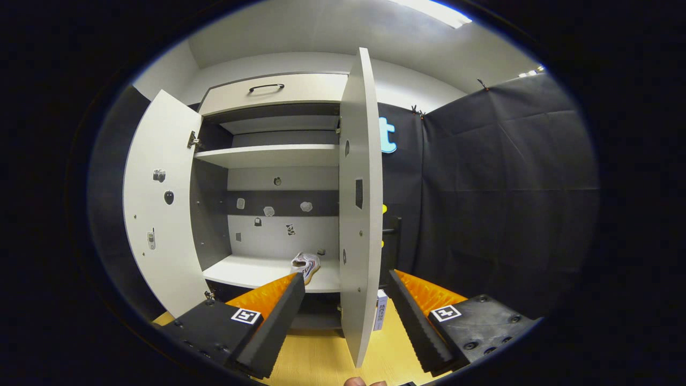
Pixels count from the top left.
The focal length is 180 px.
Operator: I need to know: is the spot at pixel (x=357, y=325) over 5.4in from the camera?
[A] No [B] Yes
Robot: B
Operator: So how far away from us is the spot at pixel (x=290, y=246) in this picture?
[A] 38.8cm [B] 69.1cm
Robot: B
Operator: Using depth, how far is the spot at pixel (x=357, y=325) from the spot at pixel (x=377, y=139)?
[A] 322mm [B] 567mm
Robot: A
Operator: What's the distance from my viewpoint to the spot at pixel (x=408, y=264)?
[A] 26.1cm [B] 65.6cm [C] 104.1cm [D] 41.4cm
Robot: C
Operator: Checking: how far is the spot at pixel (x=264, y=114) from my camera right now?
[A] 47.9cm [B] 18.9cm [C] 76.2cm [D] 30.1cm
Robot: A
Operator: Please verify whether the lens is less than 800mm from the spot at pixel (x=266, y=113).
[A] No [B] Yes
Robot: B
